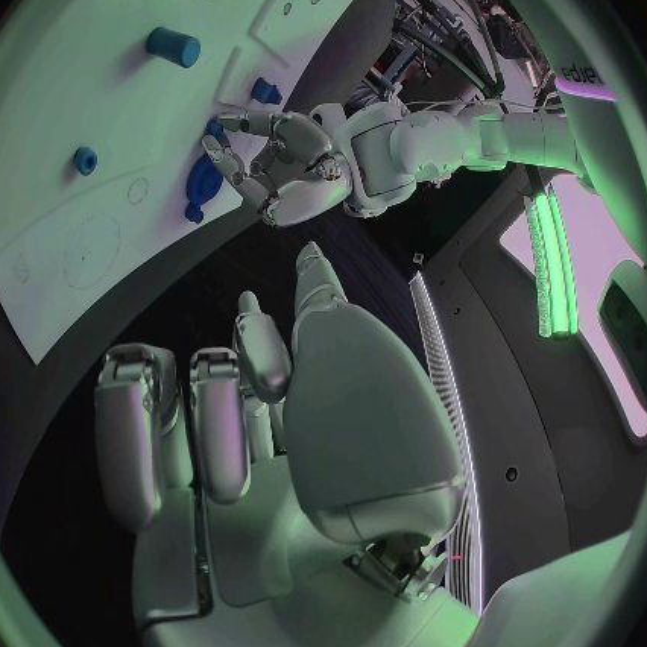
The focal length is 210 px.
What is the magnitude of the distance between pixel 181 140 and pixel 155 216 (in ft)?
0.25

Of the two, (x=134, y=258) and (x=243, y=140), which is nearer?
(x=134, y=258)

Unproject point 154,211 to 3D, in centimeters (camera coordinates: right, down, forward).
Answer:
(-18.5, -10.3, 16.5)

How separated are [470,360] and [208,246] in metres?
2.26

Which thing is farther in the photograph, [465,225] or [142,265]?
[465,225]

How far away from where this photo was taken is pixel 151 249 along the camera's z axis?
19.3cm

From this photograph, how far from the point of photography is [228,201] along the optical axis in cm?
32.2

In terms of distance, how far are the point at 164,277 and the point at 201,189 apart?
0.453 ft

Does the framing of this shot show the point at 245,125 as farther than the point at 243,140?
No

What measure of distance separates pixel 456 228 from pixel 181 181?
331.7 cm

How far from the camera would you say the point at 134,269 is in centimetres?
17.8

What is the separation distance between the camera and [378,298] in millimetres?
1763

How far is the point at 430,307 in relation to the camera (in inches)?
96.81

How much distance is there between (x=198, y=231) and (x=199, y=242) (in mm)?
28

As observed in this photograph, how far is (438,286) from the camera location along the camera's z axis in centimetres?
250.4

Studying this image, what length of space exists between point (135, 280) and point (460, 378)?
231.6 cm

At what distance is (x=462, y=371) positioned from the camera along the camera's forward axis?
5.866 feet

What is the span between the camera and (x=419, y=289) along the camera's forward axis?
2.74 meters

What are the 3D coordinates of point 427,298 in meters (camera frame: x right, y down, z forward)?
(1.405, -0.276, 2.568)

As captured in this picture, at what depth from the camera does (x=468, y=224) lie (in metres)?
2.44

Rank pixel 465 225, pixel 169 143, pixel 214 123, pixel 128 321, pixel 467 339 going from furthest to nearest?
1. pixel 465 225
2. pixel 467 339
3. pixel 128 321
4. pixel 214 123
5. pixel 169 143

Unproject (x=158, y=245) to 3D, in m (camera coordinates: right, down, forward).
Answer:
(-0.212, -0.085, 0.204)

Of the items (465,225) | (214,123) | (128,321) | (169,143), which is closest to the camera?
(169,143)
